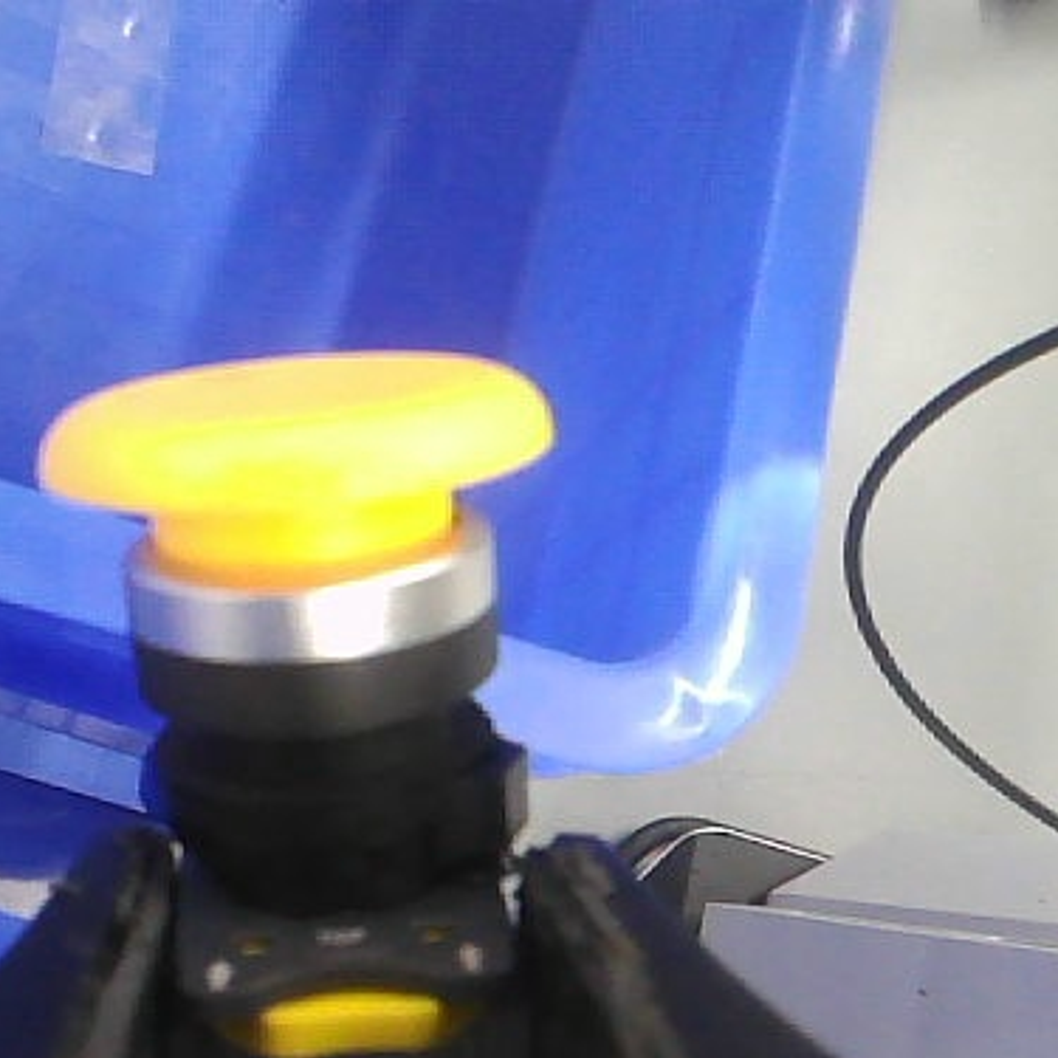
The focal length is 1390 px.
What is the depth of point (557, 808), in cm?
121.5
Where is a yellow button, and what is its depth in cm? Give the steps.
Pixel: (286, 472)
Edges: (47, 485), (534, 457)
Apparent size = √((534 - 47)² + (485 - 457)²) = 488 px
Real size ≈ 3.7 cm
Depth = focal length × real size / apparent size = 1390 × 3.7 / 488 = 10.5 cm
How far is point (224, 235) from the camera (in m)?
0.403
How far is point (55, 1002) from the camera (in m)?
0.088
